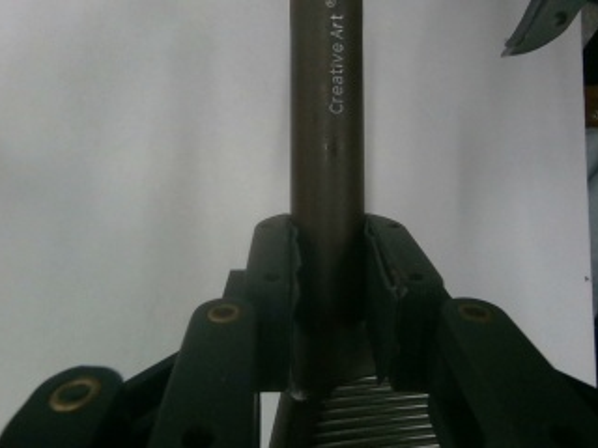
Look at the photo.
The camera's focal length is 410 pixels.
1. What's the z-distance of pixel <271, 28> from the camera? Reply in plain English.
That's 208 mm.
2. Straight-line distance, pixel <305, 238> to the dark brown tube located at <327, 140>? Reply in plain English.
About 20 mm apart.
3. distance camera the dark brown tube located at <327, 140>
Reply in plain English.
80 mm, roughly.
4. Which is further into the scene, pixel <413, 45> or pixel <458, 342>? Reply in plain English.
Pixel <413, 45> is the more distant one.
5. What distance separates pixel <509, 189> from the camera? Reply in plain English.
The depth is 192 mm.
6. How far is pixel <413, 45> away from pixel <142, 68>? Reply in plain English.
Approximately 138 mm.
